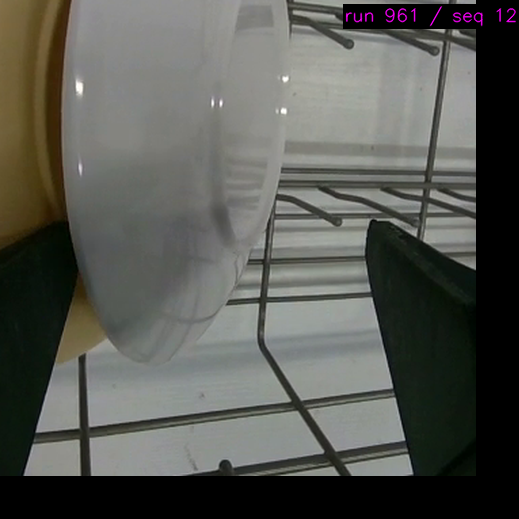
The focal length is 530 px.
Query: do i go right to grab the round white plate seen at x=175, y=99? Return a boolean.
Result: False
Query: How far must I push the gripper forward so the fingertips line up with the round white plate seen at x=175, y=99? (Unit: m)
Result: Roughly 0.017 metres
